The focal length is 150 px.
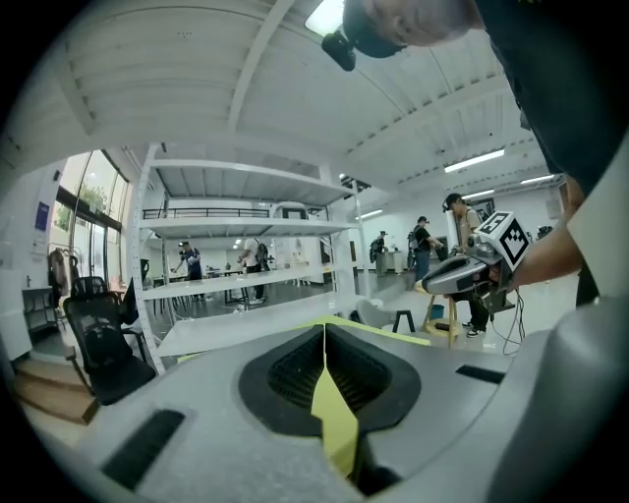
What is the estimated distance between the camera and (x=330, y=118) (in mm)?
1544

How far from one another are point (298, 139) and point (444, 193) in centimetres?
435.5

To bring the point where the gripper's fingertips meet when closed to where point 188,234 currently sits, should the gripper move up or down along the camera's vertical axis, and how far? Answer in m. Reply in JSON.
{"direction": "up", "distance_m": 0.207}

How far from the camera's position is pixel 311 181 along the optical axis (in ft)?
4.304

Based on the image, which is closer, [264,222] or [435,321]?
[264,222]

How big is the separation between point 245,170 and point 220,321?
1243 millimetres

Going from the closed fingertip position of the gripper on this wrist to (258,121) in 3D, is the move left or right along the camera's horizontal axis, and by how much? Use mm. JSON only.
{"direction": "left", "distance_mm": 765}

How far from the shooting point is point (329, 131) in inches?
70.05

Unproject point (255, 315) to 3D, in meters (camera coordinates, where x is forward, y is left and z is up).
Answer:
(1.228, 0.579, -0.576)

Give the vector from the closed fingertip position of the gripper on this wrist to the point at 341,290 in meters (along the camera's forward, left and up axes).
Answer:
(1.938, -0.308, -0.482)

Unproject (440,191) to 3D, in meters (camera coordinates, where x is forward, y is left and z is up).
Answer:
(3.548, -3.642, 1.842)

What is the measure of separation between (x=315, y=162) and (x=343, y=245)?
138.8cm

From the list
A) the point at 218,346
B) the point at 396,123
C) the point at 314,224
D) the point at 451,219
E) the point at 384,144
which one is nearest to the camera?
the point at 218,346

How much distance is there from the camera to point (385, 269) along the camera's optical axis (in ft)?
16.054

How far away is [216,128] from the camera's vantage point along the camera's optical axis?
1238mm

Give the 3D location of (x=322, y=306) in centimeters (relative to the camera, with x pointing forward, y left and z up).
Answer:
(146.9, -3.8, -54.9)

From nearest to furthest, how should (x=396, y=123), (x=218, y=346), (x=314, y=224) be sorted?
(x=218, y=346) < (x=314, y=224) < (x=396, y=123)

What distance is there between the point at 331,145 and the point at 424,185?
8.739 feet

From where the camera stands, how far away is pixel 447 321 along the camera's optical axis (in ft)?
3.832

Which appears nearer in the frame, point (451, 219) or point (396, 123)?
point (396, 123)

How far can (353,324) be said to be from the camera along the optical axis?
710 mm

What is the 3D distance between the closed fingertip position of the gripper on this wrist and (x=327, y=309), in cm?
133.7

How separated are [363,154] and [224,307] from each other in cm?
383.5

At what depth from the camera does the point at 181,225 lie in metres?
0.693

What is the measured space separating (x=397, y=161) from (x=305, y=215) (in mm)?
2558

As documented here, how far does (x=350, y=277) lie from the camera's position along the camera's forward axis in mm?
2074

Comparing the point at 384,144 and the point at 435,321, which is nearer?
the point at 435,321
